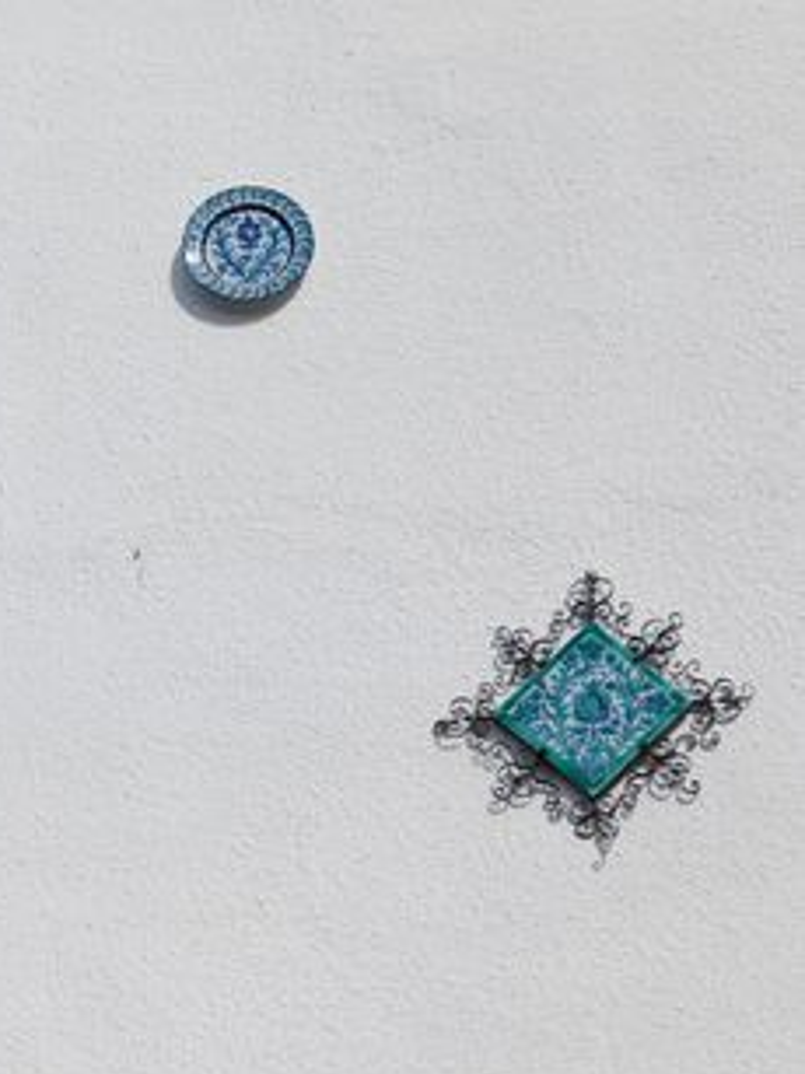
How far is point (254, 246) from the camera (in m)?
11.375
